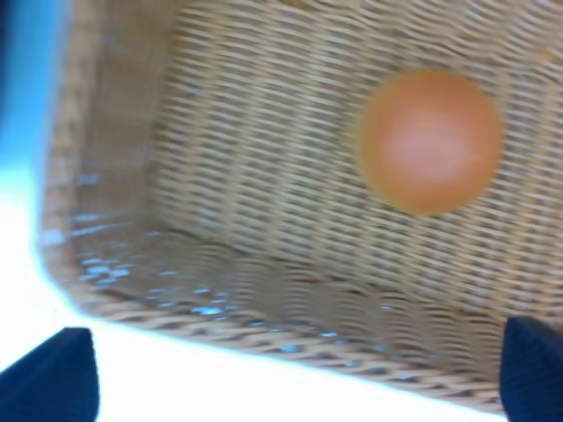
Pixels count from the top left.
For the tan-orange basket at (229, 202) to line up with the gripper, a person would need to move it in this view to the right.
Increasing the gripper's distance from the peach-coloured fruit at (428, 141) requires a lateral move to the left.
